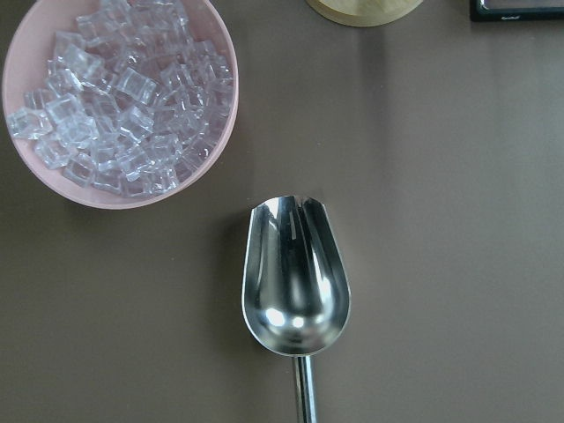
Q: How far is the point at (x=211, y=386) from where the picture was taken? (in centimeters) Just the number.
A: 40.7
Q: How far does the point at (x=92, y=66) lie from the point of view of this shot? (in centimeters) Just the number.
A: 36.0
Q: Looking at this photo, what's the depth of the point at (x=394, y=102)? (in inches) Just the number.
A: 15.6
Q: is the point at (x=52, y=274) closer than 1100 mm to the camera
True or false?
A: true
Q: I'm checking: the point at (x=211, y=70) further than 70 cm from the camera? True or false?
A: false
